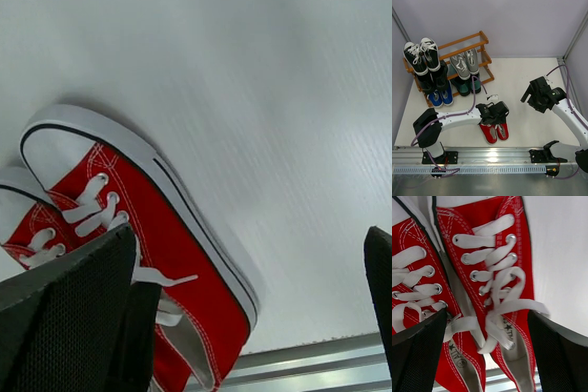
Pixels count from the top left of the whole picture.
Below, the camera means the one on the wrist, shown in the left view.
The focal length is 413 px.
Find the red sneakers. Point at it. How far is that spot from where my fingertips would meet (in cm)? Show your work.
Where the fingertips would meet: at (248, 235), depth: about 14.9 cm
Red sneakers: at (144, 233), depth: about 30.2 cm
Ahead = object depth - fingertip depth = 30.2 - 14.9 = 15.3 cm
Right of the fingertips: about -7.9 cm
Down from the fingertips: about 1.7 cm
Straight-line distance = sqrt(ahead^2 + right^2 + down^2) = sqrt(15.3^2 + (-7.9)^2 + 1.7^2) = 17.3 cm
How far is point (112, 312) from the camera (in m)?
0.127
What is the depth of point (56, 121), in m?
0.297
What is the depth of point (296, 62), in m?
0.275
